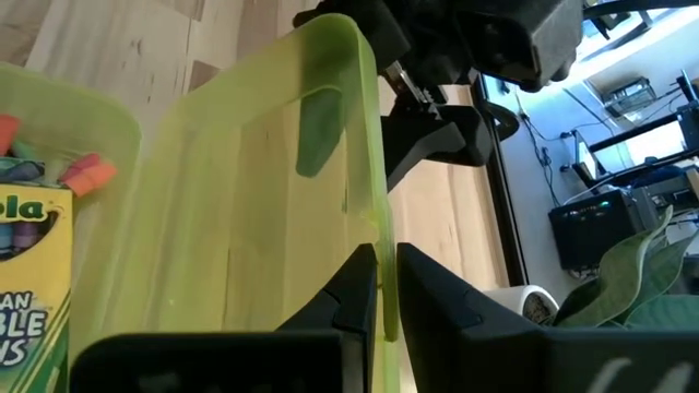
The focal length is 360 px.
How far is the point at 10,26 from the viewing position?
8.41 inches

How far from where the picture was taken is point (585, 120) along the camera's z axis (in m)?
4.129

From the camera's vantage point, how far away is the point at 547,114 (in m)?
3.655

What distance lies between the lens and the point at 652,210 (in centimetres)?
284.5

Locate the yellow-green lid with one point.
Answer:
[273,187]

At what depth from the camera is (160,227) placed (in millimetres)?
227

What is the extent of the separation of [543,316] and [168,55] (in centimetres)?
41.0

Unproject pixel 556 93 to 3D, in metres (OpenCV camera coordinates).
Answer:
(2.258, -1.190, 3.999)

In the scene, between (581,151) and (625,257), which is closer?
(625,257)

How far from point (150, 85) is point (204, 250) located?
5.00 inches

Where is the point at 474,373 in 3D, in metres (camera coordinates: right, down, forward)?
(0.018, 0.026, 0.053)

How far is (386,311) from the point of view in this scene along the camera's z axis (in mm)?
94

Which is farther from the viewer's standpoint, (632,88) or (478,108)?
(632,88)

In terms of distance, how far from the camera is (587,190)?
358.7cm

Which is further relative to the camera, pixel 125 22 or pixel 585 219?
pixel 585 219

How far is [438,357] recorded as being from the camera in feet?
0.223

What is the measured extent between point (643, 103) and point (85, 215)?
193.82 inches
